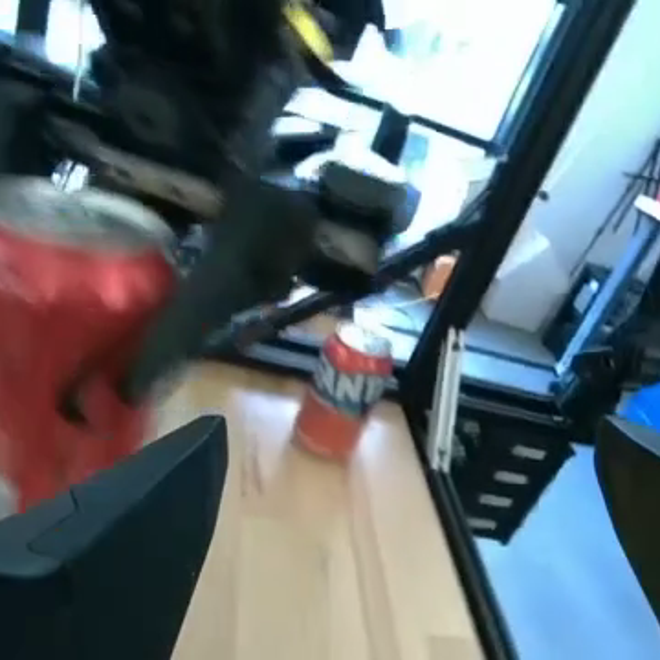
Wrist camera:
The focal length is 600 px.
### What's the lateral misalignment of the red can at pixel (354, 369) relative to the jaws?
1.0 cm to the left.

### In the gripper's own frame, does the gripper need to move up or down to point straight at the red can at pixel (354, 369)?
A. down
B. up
A

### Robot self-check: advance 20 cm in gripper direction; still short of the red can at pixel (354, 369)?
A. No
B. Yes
B

